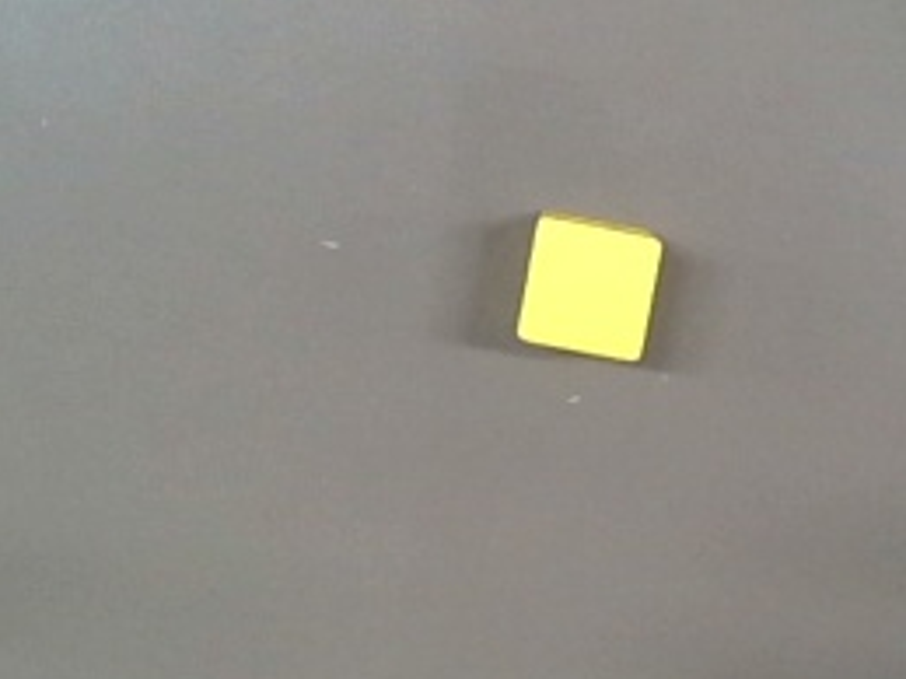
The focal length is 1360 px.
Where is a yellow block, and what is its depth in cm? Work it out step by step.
Location: (592, 278)
Endpoints: (530, 276), (654, 299)
Size in the image = sqrt((654 - 530)^2 + (299 - 276)^2) = 126 px
Physical size: about 4.9 cm
Distance = focal length * physical size / size in the image = 1360 * 4.9 / 126 = 52.9 cm
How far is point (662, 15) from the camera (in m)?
0.564
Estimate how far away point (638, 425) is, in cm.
58.4
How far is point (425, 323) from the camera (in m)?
0.579
